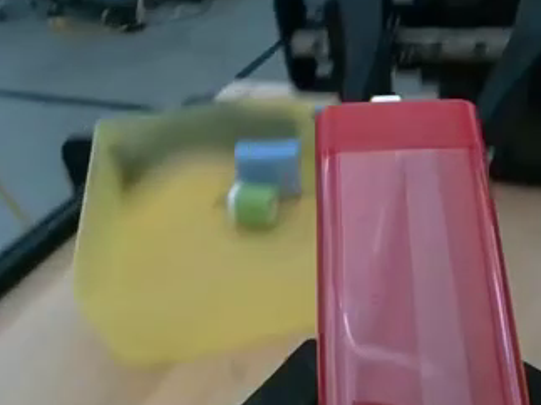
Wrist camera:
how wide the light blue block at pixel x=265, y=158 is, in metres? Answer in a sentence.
The light blue block at pixel x=265, y=158 is roughly 0.037 m across.
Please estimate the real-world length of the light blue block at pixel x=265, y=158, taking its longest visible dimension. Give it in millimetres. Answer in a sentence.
Taking its longest dimension, the light blue block at pixel x=265, y=158 measures about 52 mm.
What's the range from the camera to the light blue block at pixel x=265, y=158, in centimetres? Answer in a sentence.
In camera coordinates, the light blue block at pixel x=265, y=158 has a depth of 45.9 cm.
